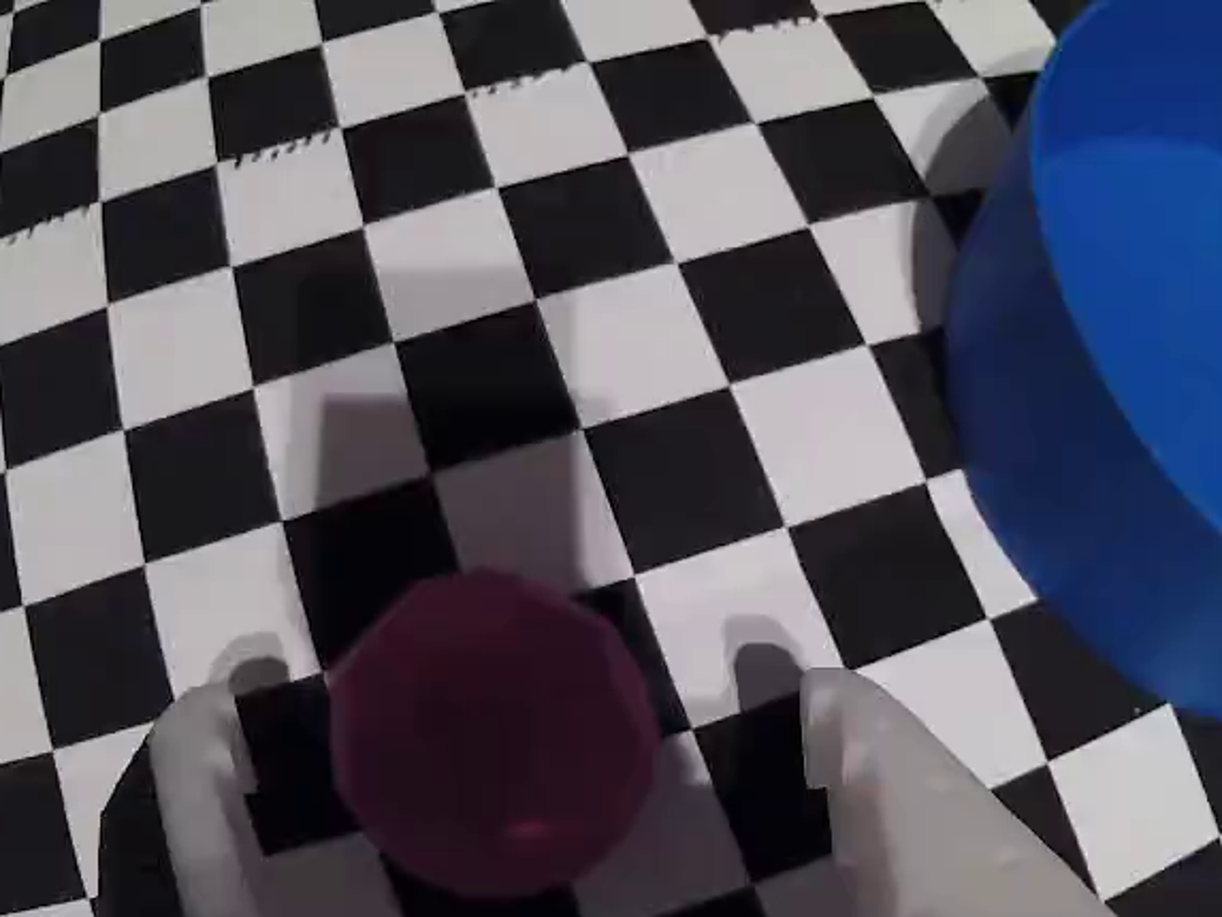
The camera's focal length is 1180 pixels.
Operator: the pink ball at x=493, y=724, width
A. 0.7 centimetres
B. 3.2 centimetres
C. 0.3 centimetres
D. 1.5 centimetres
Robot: B
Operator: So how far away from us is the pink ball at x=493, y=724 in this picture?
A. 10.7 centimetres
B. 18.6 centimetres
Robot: A
